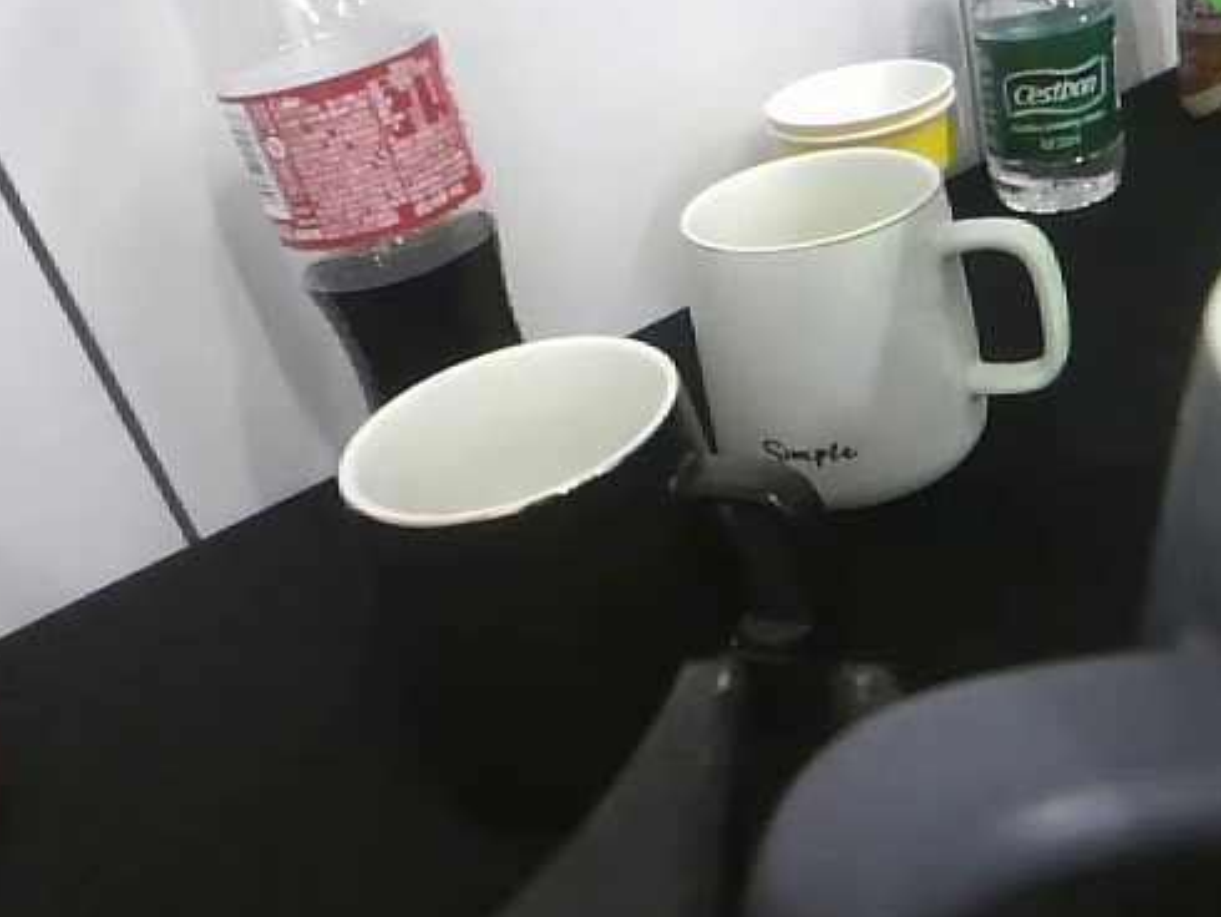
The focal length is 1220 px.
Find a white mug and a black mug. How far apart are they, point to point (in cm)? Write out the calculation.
White mug: pixel (833, 310), depth ≈ 34.4 cm
Black mug: pixel (566, 529), depth ≈ 25.8 cm
Offset in the image plane ≈ 8.2 cm
Depth offset = 34.4 - 25.8 = 8.6 cm
Distance = √(offset in the image plane² + depth offset²) = √(8.2² + 8.6²) = 11.9 cm
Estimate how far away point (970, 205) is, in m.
0.55
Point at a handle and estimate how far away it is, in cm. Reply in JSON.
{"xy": [1002, 235], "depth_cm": 34.6}
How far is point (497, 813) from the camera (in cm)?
28.6
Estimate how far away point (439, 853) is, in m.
0.28
